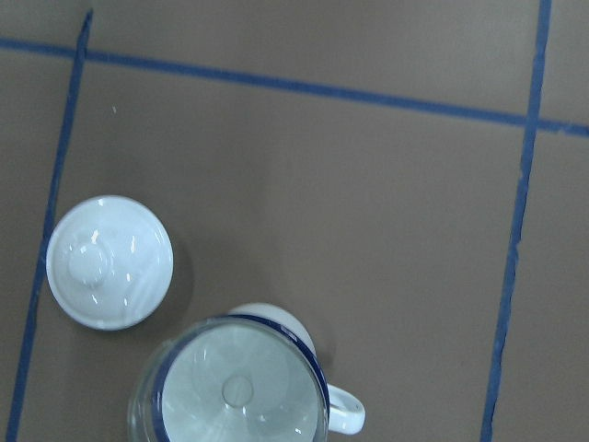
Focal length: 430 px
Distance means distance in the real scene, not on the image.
1. Give an estimate of the distance between the spot at pixel (295, 140) and the spot at pixel (580, 121). Reply in plain English.
A straight line from the spot at pixel (295, 140) to the spot at pixel (580, 121) would be 22.9cm long.
2. what is distance of the spot at pixel (236, 88) to the camera
Reply in plain English.
The spot at pixel (236, 88) appears at a camera distance of 35.8cm.
3. does the spot at pixel (575, 267) exceed 20cm in distance from the camera
yes
